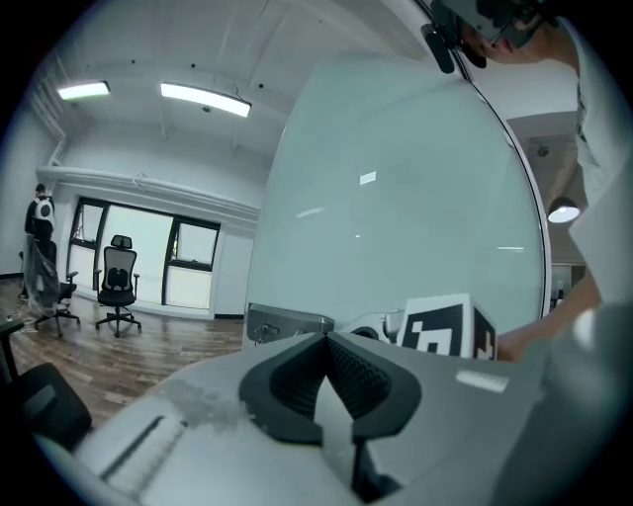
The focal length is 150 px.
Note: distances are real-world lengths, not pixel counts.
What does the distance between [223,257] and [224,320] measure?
1063 mm

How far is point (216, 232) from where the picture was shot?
2.34 m

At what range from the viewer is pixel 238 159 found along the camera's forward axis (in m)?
2.22

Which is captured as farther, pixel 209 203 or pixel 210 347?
pixel 209 203

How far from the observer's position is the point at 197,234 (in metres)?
2.19

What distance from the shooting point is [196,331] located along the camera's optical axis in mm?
1586

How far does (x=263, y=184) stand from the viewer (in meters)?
2.46

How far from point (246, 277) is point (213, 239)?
3.003ft

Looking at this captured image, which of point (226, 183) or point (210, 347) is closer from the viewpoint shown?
point (210, 347)

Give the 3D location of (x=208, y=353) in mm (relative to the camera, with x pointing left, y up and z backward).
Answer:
(1252, -1120, -1272)

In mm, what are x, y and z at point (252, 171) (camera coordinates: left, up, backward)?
(1194, 1501, -2357)

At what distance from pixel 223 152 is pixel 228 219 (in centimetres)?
124.3

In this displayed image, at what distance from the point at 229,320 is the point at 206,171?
2548mm

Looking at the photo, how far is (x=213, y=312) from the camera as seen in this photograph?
2.10 meters

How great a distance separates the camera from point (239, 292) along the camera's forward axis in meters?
2.36

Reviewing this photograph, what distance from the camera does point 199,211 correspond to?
2.04 m

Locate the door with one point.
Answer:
(397, 198)
